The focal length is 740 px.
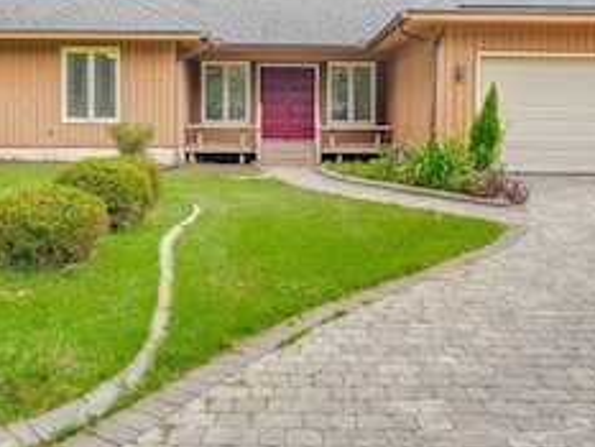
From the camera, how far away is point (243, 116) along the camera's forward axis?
1636 centimetres

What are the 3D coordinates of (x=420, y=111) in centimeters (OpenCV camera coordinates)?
(228, -215, 1372)

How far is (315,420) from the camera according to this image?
3.73 meters

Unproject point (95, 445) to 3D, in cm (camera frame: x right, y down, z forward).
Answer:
(-90, 97, 342)

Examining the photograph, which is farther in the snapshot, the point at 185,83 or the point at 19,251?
the point at 185,83

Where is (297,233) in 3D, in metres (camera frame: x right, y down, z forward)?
(-0.01, 0.07, 7.73)

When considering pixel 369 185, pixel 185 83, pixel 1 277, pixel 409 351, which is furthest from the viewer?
pixel 185 83

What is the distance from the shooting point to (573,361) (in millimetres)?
4561

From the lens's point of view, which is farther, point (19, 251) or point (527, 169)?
point (527, 169)

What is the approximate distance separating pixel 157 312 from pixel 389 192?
640cm

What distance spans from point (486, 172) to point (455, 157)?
1.60 feet

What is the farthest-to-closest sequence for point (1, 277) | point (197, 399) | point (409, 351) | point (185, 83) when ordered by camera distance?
1. point (185, 83)
2. point (1, 277)
3. point (409, 351)
4. point (197, 399)

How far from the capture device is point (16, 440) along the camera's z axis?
3406mm

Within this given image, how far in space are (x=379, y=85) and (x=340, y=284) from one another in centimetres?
1138

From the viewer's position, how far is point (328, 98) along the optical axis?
53.9 feet

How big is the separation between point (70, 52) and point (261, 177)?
4609 mm

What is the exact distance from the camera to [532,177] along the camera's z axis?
41.1 ft

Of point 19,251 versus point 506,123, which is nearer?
point 19,251

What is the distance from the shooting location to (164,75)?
46.0 feet

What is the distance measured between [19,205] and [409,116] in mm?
9917

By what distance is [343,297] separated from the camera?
5819 millimetres

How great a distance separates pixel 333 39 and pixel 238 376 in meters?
12.6

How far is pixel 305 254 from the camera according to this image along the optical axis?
688cm
